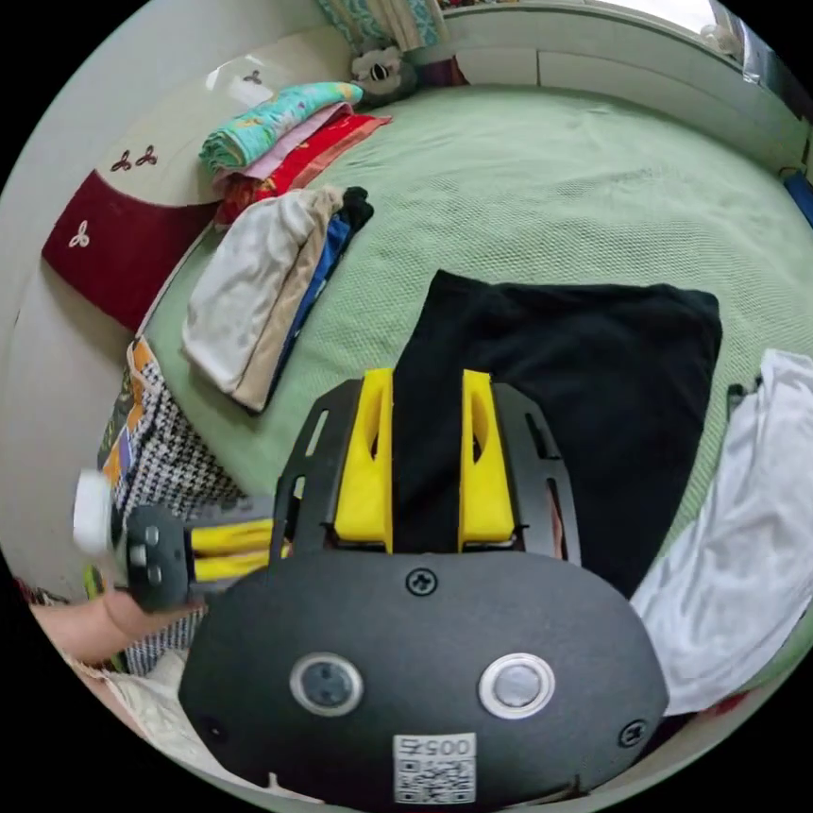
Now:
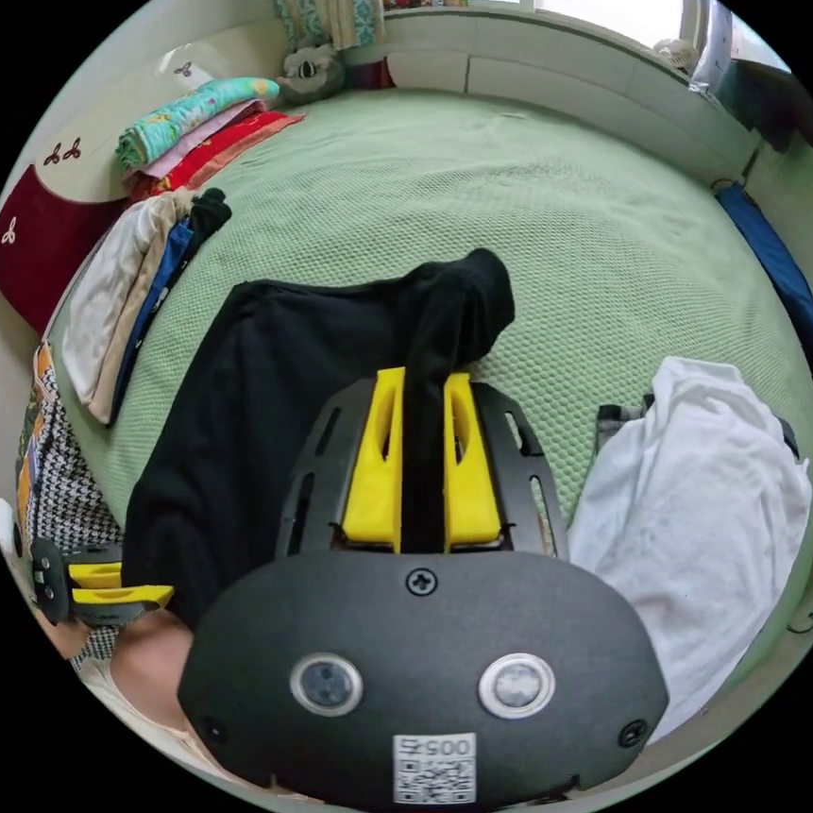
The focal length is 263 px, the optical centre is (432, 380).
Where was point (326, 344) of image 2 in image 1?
[537, 333]
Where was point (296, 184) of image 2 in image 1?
[433, 185]
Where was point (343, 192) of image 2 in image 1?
[490, 195]
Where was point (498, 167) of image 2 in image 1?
[613, 173]
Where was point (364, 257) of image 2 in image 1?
[538, 259]
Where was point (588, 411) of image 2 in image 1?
[722, 390]
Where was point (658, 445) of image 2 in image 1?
[767, 411]
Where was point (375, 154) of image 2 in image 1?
[498, 157]
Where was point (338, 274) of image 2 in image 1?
[519, 273]
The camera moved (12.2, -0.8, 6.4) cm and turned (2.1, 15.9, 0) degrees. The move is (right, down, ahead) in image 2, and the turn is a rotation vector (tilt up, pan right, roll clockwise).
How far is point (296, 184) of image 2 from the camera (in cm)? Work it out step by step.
In image 1: (433, 185)
Lens distortion: too large to triangulate
Depth by eye ≈ 34.5 cm
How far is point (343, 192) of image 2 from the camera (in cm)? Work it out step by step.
In image 1: (490, 195)
Lens distortion: too large to triangulate
Depth by eye ≈ 32.1 cm
